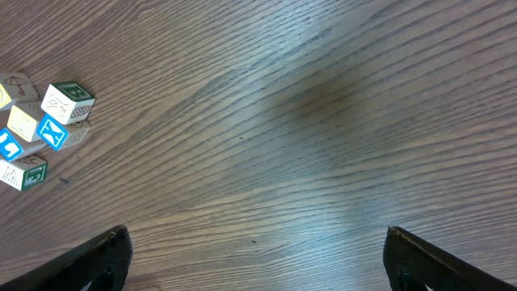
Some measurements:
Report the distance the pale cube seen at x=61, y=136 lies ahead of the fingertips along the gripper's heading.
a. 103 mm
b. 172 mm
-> b
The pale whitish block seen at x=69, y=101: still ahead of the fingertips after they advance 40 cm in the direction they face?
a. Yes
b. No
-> b
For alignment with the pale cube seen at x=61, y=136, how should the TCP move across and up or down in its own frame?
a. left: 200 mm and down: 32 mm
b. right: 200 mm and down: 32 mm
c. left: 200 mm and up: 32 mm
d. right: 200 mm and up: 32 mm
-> a
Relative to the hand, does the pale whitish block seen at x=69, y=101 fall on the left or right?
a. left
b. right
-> a
